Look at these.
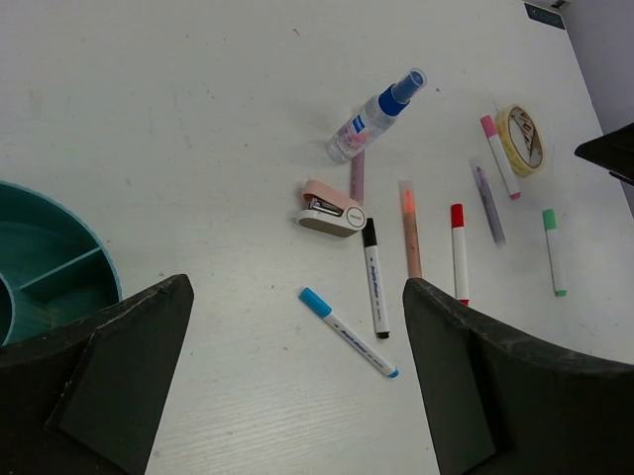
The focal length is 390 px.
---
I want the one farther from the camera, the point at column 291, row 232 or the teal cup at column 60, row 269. the point at column 291, row 232
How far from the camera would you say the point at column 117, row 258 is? 11.8 inches
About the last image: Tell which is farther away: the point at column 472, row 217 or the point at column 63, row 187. the point at column 472, row 217
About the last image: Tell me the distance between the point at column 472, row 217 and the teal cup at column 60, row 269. 17.3 inches
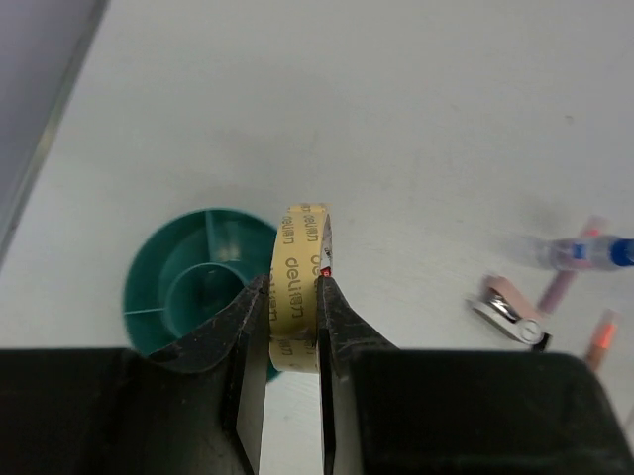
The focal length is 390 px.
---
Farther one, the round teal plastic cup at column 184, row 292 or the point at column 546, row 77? the point at column 546, row 77
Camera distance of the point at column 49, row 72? 16.3 inches
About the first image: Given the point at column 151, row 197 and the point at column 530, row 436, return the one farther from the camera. the point at column 151, row 197
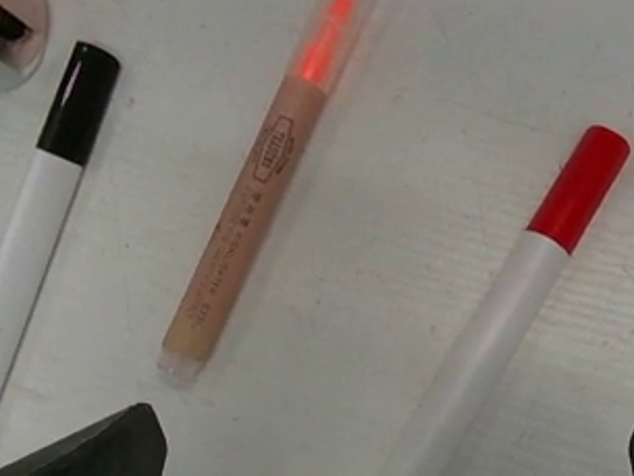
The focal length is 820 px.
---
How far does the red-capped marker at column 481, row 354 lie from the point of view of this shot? 7.7 inches
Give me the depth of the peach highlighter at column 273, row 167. 8.2 inches
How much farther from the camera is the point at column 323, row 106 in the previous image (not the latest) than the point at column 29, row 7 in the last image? 6.9 inches
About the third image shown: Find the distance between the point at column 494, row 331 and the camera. 7.7 inches
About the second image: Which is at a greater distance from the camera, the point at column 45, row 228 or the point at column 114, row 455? the point at column 45, row 228
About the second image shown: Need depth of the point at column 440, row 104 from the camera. 16.2 inches
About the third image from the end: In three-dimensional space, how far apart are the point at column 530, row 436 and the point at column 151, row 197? 12.5 inches
